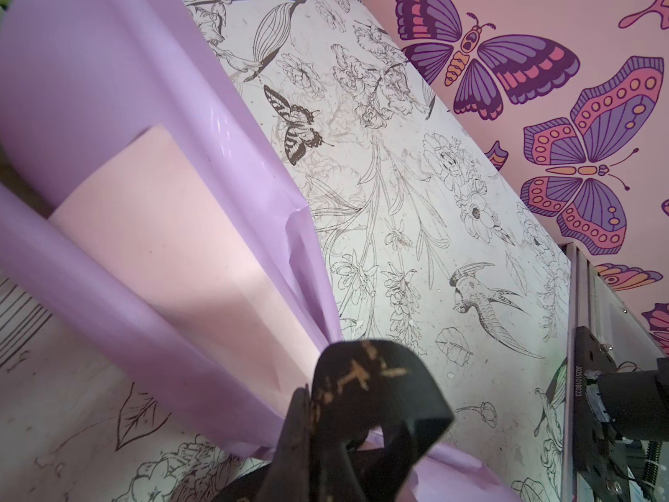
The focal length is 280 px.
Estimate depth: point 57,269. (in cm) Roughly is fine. 9 cm
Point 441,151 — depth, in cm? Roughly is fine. 44 cm
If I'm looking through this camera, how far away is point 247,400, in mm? 114 mm
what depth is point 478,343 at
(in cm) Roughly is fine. 30 cm
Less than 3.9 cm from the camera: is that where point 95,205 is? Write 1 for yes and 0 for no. 0
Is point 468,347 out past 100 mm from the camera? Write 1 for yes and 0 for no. 1
